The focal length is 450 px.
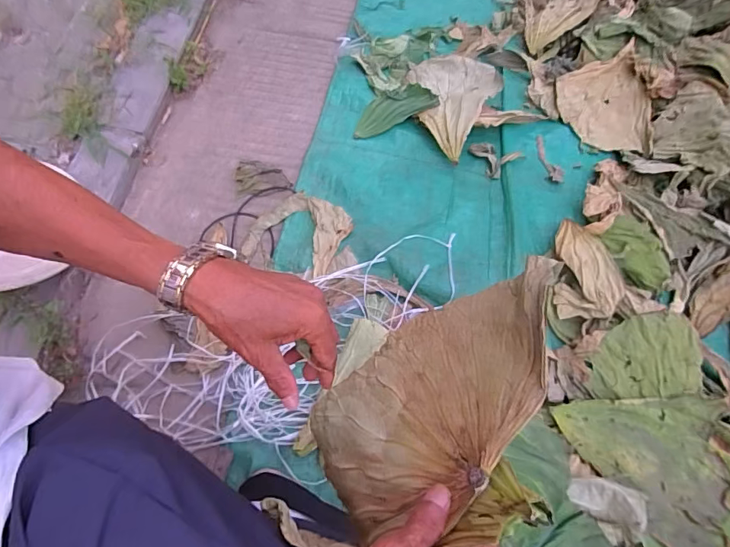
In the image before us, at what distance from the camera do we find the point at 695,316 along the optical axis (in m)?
0.799

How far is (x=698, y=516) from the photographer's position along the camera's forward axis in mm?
630

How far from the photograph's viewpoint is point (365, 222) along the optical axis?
2.878 feet

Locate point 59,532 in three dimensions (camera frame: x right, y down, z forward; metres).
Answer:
(-0.195, 0.166, 0.287)

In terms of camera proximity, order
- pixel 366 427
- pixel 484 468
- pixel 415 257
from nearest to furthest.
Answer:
pixel 484 468 < pixel 366 427 < pixel 415 257

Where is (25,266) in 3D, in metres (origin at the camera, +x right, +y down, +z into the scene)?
(-0.491, -0.010, 0.651)

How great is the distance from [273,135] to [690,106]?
86.3 centimetres

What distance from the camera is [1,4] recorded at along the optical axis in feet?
3.253

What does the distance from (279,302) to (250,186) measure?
0.625 metres

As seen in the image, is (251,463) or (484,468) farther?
(251,463)

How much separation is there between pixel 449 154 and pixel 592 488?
634mm

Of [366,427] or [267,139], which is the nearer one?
[366,427]

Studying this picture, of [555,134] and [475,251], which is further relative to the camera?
[555,134]

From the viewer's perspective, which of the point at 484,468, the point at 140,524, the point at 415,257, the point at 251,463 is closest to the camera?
the point at 484,468

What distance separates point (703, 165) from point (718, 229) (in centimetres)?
15.6

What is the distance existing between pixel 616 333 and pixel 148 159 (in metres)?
0.922

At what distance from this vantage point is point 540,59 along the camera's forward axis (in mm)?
1061

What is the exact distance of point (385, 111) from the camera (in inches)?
38.31

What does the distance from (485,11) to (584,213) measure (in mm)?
633

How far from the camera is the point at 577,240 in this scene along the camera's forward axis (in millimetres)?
827

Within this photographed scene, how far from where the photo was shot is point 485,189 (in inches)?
36.11

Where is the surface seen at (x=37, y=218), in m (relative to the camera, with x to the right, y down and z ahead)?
(-0.213, -0.036, 0.293)

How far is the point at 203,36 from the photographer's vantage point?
3.394 feet
